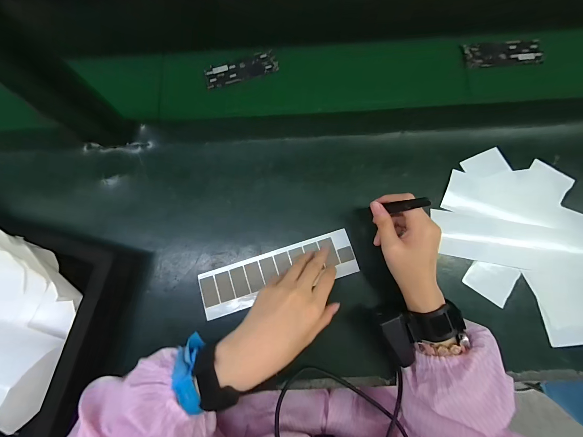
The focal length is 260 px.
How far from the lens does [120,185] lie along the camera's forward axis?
1.302 feet

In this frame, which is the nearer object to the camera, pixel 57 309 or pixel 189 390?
pixel 189 390

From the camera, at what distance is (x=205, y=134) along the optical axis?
40.8cm

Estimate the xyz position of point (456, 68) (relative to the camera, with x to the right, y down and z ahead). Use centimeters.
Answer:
(26.5, -24.1, 42.0)

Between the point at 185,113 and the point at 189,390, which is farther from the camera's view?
the point at 185,113

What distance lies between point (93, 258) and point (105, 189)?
124 millimetres

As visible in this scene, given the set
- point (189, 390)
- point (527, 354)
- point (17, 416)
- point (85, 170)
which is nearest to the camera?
point (189, 390)

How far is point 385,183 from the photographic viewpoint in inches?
15.34

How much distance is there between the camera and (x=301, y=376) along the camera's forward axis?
34.2 centimetres

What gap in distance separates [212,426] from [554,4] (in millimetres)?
1766

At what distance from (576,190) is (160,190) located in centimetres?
76.0

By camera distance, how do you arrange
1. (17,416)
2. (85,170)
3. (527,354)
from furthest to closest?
(85,170) → (527,354) → (17,416)

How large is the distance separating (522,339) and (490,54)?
0.434 meters

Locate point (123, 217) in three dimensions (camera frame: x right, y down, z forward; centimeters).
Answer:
(-25.1, -0.2, 39.0)

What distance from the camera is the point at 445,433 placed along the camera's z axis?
28.5 cm

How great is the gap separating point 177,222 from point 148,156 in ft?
0.379

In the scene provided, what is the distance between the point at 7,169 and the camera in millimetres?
402

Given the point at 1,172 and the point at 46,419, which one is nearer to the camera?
the point at 46,419

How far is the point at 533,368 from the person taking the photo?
1.088 ft

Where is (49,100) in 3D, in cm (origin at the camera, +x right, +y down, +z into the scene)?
(-28.0, -13.7, 30.2)

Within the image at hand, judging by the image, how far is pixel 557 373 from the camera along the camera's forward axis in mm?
331

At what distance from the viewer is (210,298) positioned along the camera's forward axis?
1.187 feet

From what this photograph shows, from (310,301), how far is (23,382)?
1.034 feet
